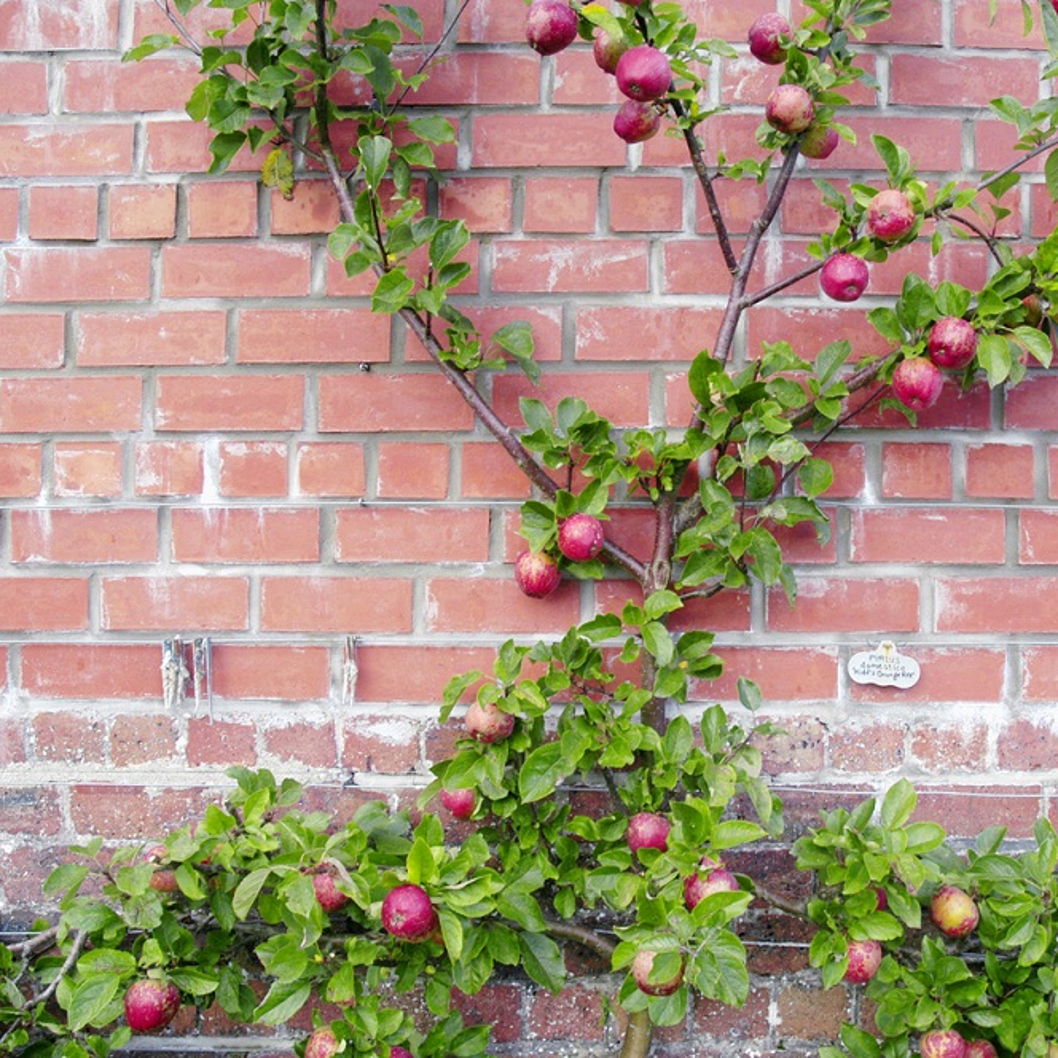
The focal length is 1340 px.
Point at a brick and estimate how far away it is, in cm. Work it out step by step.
Pixel: (411, 536)
Opposite edges: (335, 534), (488, 536)
Apparent size = √((488 - 335)² + (536 - 534)²) = 153 px
Actual size ≈ 22.0 cm
Depth = focal length × actual size / apparent size = 1340 × 22.0 / 153 = 192.7 cm
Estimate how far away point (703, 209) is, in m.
1.932
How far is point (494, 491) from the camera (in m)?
1.925
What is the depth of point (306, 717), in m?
1.923
